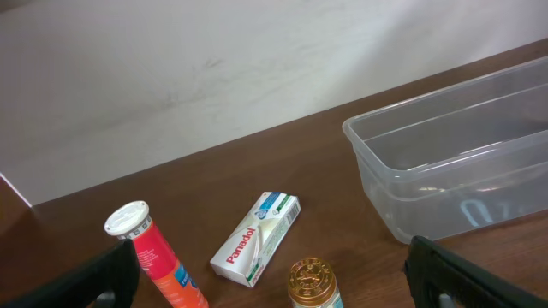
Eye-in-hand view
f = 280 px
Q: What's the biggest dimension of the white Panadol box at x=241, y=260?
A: ~11.9 centimeters
